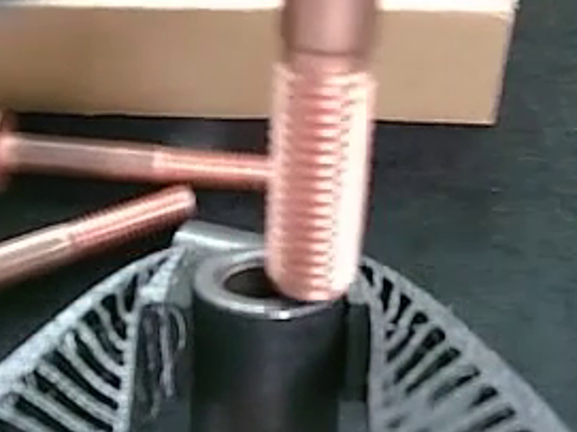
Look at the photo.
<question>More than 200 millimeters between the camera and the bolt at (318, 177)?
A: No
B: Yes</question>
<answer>A</answer>
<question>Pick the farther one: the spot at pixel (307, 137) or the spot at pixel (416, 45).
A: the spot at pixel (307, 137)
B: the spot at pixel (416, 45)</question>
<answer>B</answer>
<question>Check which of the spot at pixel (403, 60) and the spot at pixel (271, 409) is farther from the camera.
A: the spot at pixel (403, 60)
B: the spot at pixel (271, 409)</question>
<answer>A</answer>
